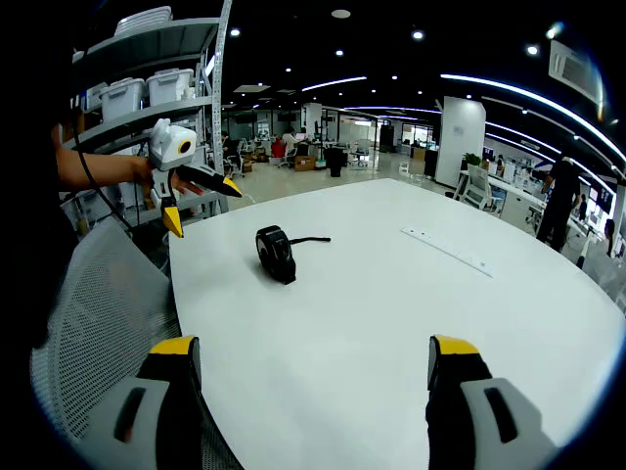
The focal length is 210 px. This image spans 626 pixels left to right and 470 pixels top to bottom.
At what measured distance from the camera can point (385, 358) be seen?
0.766 ft

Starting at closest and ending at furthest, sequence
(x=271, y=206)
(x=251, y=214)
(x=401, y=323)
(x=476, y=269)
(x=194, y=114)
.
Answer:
1. (x=401, y=323)
2. (x=476, y=269)
3. (x=251, y=214)
4. (x=271, y=206)
5. (x=194, y=114)

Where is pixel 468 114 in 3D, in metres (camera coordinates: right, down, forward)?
(3.847, -3.261, 3.449)

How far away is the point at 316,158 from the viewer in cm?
485.1

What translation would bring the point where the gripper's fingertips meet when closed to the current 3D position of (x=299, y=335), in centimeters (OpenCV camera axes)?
(-2.8, 7.0, 14.6)

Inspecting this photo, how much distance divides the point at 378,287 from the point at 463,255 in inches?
11.59

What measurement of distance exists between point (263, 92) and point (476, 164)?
5.812m

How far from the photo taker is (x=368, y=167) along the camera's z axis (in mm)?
5145

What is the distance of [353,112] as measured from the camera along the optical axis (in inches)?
213.82

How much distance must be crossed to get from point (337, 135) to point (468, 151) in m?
3.770

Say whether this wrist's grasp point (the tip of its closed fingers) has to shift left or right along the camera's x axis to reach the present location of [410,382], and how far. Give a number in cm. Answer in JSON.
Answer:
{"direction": "right", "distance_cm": 11.3}

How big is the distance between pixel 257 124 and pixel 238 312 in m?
6.541

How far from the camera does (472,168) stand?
86.44 inches

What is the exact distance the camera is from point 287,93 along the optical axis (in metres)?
5.177

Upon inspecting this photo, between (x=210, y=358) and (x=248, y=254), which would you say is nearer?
(x=210, y=358)

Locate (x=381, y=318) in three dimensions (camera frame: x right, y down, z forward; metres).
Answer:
(0.101, 0.119, 0.295)

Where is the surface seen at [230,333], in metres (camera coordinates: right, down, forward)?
(-0.127, 0.134, 0.265)

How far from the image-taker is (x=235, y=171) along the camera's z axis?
4199mm

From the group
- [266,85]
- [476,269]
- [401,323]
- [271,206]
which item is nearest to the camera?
[401,323]

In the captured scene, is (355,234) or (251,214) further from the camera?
(251,214)

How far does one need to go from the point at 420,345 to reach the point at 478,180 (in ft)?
9.561

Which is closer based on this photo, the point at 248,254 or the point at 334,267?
the point at 334,267

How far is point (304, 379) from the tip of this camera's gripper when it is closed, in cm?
13.6

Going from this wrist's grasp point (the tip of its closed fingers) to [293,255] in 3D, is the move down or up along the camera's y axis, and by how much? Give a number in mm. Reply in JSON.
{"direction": "up", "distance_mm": 34}

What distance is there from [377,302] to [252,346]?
20.8 cm

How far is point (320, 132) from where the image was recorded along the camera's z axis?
5.042m

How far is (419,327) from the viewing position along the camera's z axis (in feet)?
0.898
